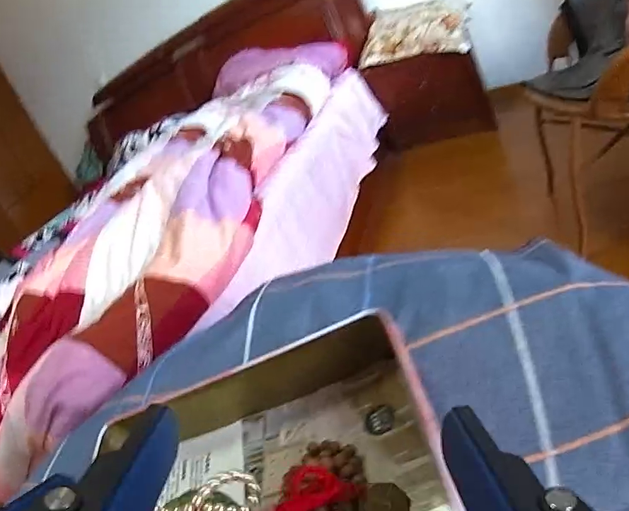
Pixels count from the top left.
Under 700cm from the camera, pixel <83, 153>? Reply YES or NO. YES
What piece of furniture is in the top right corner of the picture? It is a wooden chair with something dark draped over it.
Can you tell how far the open pink tin box at pixel <407, 369> is from the camera? Use a full sentence. The open pink tin box at pixel <407, 369> is at a depth of 18.6cm.
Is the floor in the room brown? Yes, the floor is brown.
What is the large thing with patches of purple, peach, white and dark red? It is a patchwork-patterned quilt.
